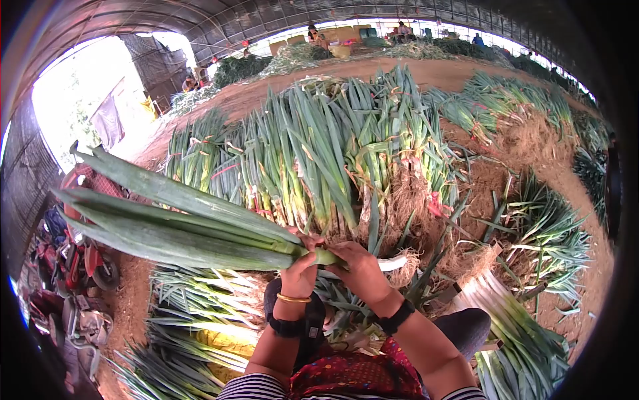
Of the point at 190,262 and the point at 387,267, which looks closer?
the point at 190,262

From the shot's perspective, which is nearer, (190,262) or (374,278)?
(190,262)

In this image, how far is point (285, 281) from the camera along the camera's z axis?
32.2cm

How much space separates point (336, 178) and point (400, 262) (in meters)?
0.522

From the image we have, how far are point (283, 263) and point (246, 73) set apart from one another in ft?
20.378

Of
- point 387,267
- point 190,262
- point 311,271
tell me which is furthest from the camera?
point 387,267

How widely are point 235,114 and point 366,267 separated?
3.268 meters

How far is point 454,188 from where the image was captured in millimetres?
1021

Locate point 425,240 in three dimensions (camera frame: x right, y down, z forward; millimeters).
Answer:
(471, 188, 733)

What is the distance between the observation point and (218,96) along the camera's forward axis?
4.616 meters

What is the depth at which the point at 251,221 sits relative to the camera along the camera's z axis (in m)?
0.321

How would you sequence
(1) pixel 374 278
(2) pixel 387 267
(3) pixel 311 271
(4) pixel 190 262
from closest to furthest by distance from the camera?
(4) pixel 190 262 < (1) pixel 374 278 < (3) pixel 311 271 < (2) pixel 387 267

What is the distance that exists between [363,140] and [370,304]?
2.440ft

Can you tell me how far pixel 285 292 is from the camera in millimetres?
332

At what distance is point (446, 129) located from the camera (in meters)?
1.520

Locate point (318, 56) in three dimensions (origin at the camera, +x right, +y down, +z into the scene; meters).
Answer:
(0.205, -4.080, 5.035)

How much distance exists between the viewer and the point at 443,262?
2.674 feet

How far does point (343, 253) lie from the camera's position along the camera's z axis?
1.116ft

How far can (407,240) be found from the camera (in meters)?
0.781

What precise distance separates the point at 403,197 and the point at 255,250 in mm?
641

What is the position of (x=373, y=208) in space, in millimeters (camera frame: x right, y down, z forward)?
(248, 53, 783)

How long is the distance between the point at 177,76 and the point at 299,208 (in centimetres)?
830.1
